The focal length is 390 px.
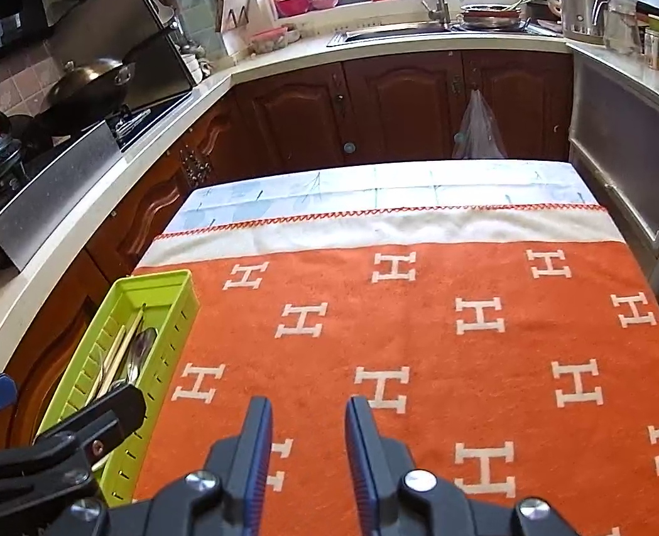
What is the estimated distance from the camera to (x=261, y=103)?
1.147m

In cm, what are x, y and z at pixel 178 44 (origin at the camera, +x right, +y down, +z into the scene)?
(-51.8, -81.8, 113.2)

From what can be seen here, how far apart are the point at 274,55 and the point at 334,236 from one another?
1.033 m

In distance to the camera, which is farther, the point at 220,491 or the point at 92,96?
the point at 92,96

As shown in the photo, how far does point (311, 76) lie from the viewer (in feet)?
3.527

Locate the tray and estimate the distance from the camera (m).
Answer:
(156, 287), 0.424 m

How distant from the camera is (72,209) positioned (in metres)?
0.536

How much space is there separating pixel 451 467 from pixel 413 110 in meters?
1.100

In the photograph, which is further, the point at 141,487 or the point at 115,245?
the point at 115,245

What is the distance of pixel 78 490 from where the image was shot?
0.066 metres

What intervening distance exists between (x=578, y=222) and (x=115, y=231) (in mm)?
714

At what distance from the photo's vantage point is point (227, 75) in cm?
109.5

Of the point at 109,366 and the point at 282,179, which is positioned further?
the point at 282,179

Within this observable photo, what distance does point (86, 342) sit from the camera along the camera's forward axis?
360 millimetres

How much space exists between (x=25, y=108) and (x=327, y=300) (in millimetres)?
1159

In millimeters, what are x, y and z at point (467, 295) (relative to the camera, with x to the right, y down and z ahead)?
(136, 24, 361)

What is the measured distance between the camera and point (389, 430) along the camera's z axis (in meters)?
0.274

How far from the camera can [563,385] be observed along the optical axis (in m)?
0.266
